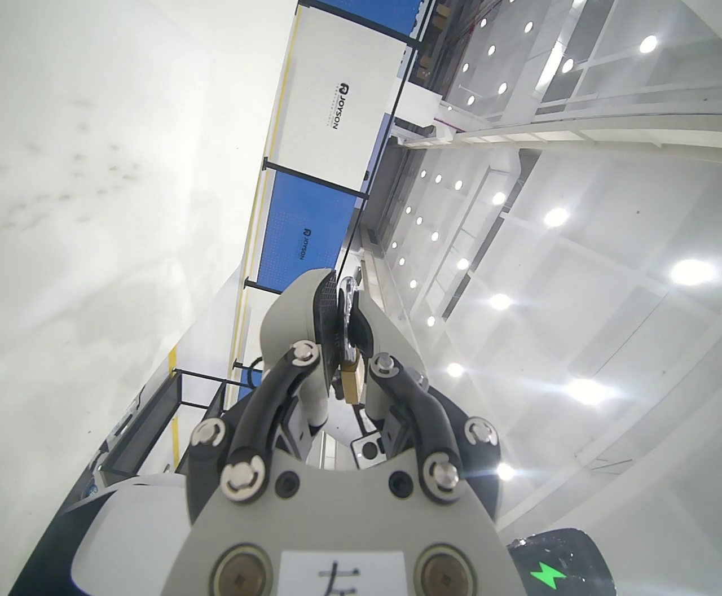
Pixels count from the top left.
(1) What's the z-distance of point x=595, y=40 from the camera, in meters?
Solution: Around 3.57 m.
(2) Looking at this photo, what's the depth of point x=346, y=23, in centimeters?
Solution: The depth is 216 cm.
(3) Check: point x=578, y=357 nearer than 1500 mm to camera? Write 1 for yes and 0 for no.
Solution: 0
